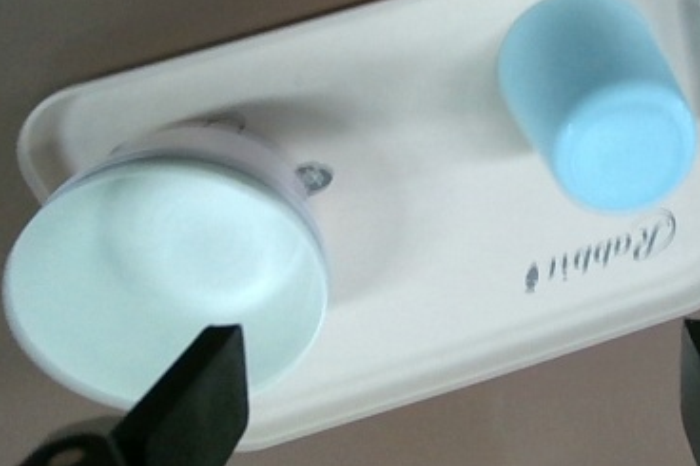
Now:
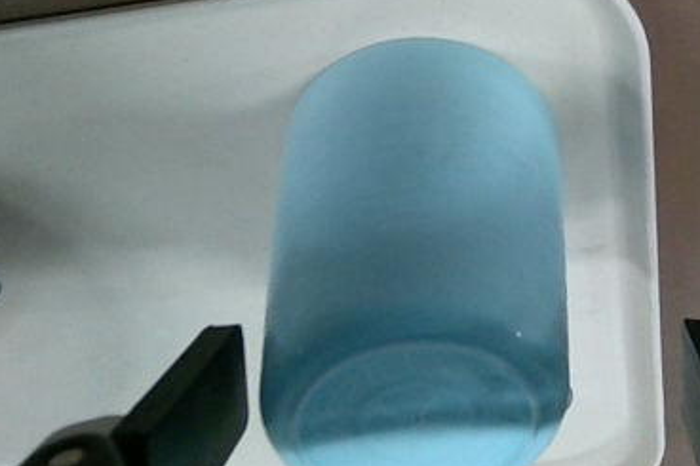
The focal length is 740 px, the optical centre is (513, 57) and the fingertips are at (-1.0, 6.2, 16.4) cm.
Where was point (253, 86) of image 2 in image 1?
[481, 29]
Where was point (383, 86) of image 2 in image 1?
[564, 12]
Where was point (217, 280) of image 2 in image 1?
[461, 158]
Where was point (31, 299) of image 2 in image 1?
[350, 183]
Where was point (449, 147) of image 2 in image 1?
[610, 28]
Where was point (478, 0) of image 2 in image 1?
out of view
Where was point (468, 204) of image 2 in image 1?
[634, 49]
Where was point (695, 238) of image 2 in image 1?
out of view
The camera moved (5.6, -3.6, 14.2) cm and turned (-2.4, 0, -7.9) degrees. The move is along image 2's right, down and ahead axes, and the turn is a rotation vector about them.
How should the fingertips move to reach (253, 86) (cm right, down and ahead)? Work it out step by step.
Match in image 1: (481, 29)
Lens distortion: small
Corrected for the turn = (481, 29) rotated by (2.4, 0, 7.9) degrees = (487, -6)
Parallax in x = 487 - 253 = 234 px
Pixels from centre = 487 - 513 = -26 px
Depth = (focal length * move right - pixels from centre * move ahead) / parallax = (740 * 5.6 - (-26) * 14.2) / 234 = (4144 - (-369.2)) / 234 = 4513.2 / 234 = 19.3 cm
Right of the camera = (x - centre x) * depth / focal length = (253 - 513) * 19.3 / 740 = -6.8 cm
Down from the camera = (y - centre y) * depth / focal length = (86 - 57) * 19.3 / 740 = 0.8 cm
Offset = (right, down, depth) - fingertips = (-6.8, 0.8, 19.3) - (-1.0, 6.2, 16.4) = (-5.8, -5.4, 2.9) cm
If I closed now, would that point be between the fingertips? no
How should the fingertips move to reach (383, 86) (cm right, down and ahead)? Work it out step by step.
Match in image 1: (564, 12)
Lens distortion: small
Corrected for the turn = (564, 12) rotated by (2.4, 0, 7.9) degrees = (572, -12)
Parallax in x = 572 - 383 = 189 px
Pixels from centre = 572 - 513 = 59 px
Depth = (focal length * move right - pixels from centre * move ahead) / parallax = (740 * 5.6 - 59 * 14.2) / 189 = (4144 - 837.8) / 189 = 3306.2 / 189 = 17.5 cm
Right of the camera = (x - centre x) * depth / focal length = (383 - 513) * 17.5 / 740 = -3.1 cm
Down from the camera = (y - centre y) * depth / focal length = (86 - 57) * 17.5 / 740 = 0.7 cm
Offset = (right, down, depth) - fingertips = (-3.1, 0.7, 17.5) - (-1.0, 6.2, 16.4) = (-2.1, -5.5, 1.1) cm
If I closed now, would that point be between the fingertips? no
